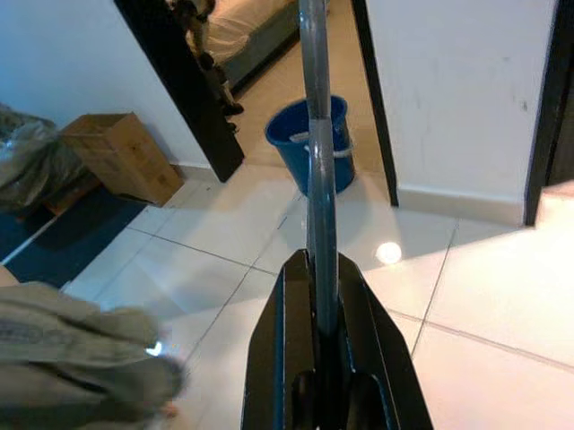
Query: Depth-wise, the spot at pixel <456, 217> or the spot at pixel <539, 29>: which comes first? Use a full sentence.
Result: Of the spot at pixel <456, 217> and the spot at pixel <539, 29>, the shallower in depth is the spot at pixel <539, 29>.
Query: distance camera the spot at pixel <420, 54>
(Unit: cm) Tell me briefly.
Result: The spot at pixel <420, 54> sits 78.2cm from the camera.
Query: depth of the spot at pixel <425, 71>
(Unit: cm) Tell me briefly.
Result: The depth of the spot at pixel <425, 71> is 80.1cm.
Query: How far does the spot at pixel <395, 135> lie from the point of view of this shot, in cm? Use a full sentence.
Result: The spot at pixel <395, 135> has a depth from the camera of 95.5cm.
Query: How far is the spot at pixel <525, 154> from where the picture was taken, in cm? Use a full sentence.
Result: The spot at pixel <525, 154> lies at roughly 82.4cm from the camera.
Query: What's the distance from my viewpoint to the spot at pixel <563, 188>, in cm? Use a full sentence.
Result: The spot at pixel <563, 188> has a depth from the camera of 98.3cm.
